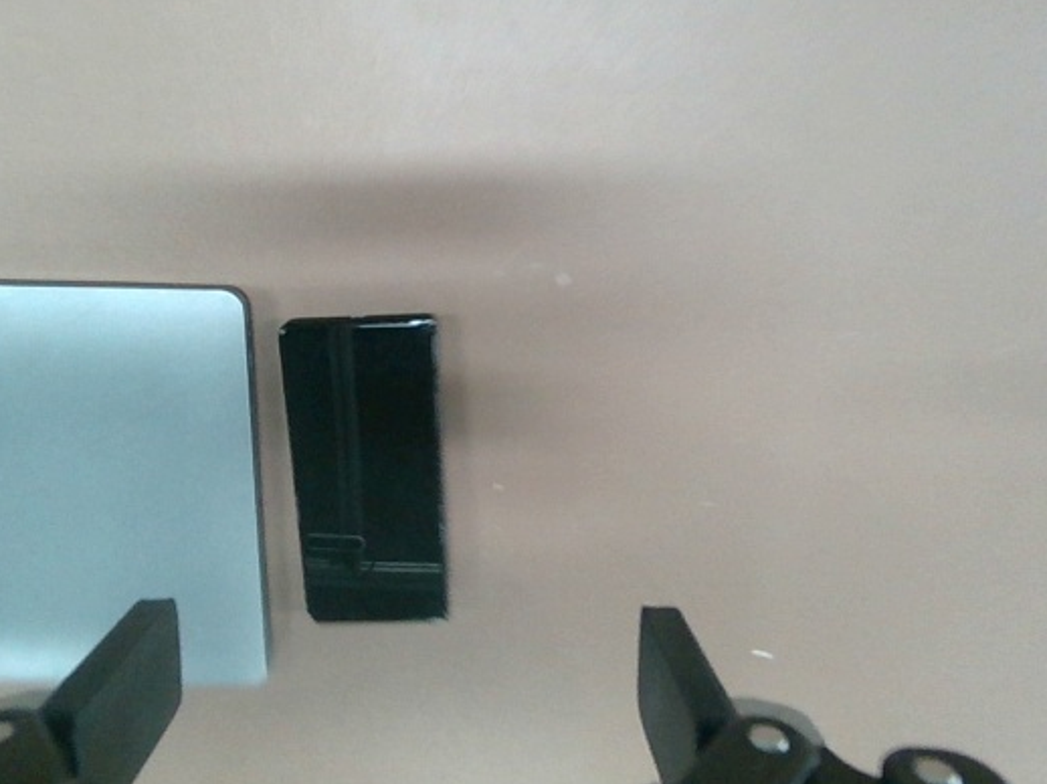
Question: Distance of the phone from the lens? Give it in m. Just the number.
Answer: 0.372

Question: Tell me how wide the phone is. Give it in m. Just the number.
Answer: 0.070

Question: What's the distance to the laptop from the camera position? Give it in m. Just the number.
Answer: 0.369

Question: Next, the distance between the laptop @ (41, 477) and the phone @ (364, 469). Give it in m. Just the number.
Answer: 0.153

